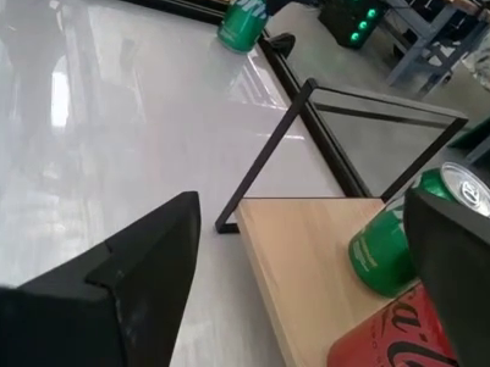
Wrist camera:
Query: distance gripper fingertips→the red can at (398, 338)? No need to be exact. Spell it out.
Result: sixteen centimetres
